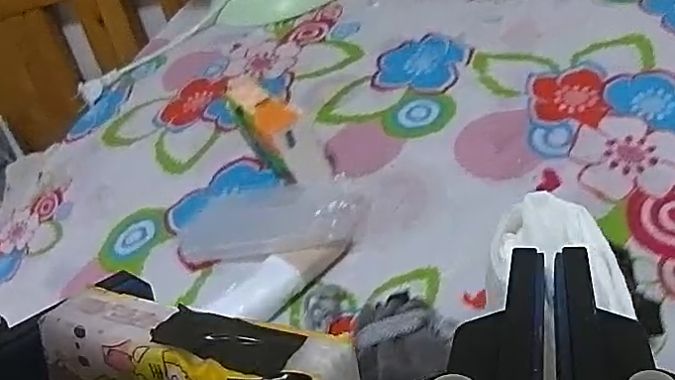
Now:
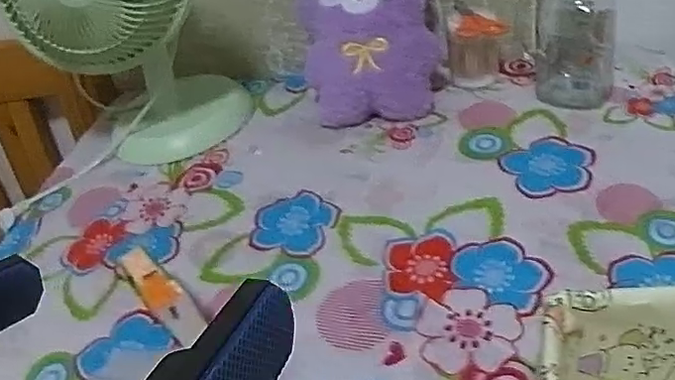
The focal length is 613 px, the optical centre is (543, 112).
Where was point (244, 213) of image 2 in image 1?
[364, 59]
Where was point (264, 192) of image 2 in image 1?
[385, 39]
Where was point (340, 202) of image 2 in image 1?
[473, 42]
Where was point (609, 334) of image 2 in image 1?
out of view
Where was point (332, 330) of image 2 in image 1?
[473, 160]
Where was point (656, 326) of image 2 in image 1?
out of view
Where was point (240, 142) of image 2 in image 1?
out of view
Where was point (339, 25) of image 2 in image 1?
out of view
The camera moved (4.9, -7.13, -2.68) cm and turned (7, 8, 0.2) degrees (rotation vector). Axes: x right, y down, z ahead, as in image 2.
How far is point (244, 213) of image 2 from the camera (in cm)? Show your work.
Match in image 1: (364, 59)
Lens distortion: too large to triangulate
Estimated depth ≈ 46.8 cm
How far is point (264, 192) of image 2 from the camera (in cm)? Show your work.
Match in image 1: (385, 39)
Lens distortion: too large to triangulate
Estimated depth ≈ 49.3 cm
